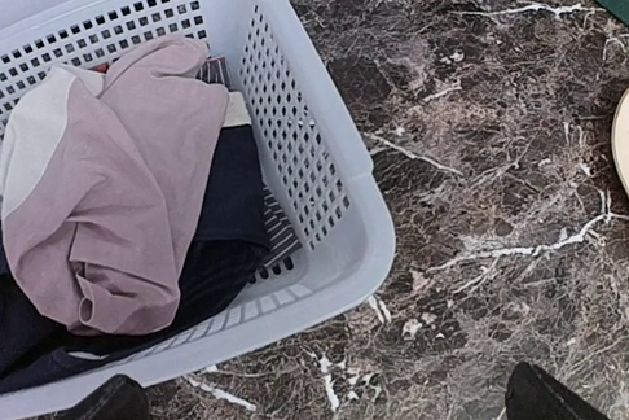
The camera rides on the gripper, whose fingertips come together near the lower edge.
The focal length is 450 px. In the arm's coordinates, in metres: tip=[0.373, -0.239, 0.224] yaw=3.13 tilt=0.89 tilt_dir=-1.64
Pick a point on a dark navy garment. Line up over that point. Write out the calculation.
Dark navy garment: pixel (219, 243)
Where the gripper would land: (304, 386)
Gap right in the image ≈ -0.058 m
Gap up in the image ≈ 0.095 m
Image right, in the arm's axes = (cos(yaw), sin(yaw)) = (cos(3.13), sin(3.13)) = (-1.000, 0.012)
Image up, in the arm's axes = (-sin(yaw), cos(yaw)) = (-0.012, -1.000)
Move = gap right × image right + gap up × image up = -0.058 × (-1.000, 0.012) + 0.095 × (-0.012, -1.000) = (0.057, -0.096) m
New position = tip + move = (0.373, -0.239) + (0.057, -0.096) = (0.430, -0.335) m
Length of the move = √(0.057² + (-0.096)²) = 0.112 m
Lined up already (within 0.02 m)? 0.112 ≥ 0.02, so no
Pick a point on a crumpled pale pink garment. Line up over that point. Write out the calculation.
Crumpled pale pink garment: pixel (122, 191)
Where the gripper would land: (304, 386)
Gap right in the image ≈ -0.111 m
Gap up in the image ≈ 0.108 m
Image right, in the arm's axes = (cos(yaw), sin(yaw)) = (cos(3.13), sin(3.13)) = (-1.000, 0.012)
Image up, in the arm's axes = (-sin(yaw), cos(yaw)) = (-0.012, -1.000)
Move = gap right × image right + gap up × image up = -0.111 × (-1.000, 0.012) + 0.108 × (-0.012, -1.000) = (0.110, -0.109) m
New position = tip + move = (0.373, -0.239) + (0.110, -0.109) = (0.483, -0.348) m
Length of the move = √(0.110² + (-0.109)²) = 0.155 m
Lined up already (within 0.02 m)? 0.155 ≥ 0.02, so no
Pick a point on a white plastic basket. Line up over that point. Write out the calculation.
White plastic basket: pixel (303, 152)
Where the gripper would land: (304, 386)
Gap right in the image ≈ -0.003 m
Gap up in the image ≈ 0.142 m
Image right, in the arm's axes = (cos(yaw), sin(yaw)) = (cos(3.13), sin(3.13)) = (-1.000, 0.012)
Image up, in the arm's axes = (-sin(yaw), cos(yaw)) = (-0.012, -1.000)
Move = gap right × image right + gap up × image up = -0.003 × (-1.000, 0.012) + 0.142 × (-0.012, -1.000) = (0.001, -0.142) m
New position = tip + move = (0.373, -0.239) + (0.001, -0.142) = (0.374, -0.381) m
Length of the move = √(0.001² + (-0.142)²) = 0.142 m
Lined up already (within 0.02 m)? 0.142 ≥ 0.02, so no
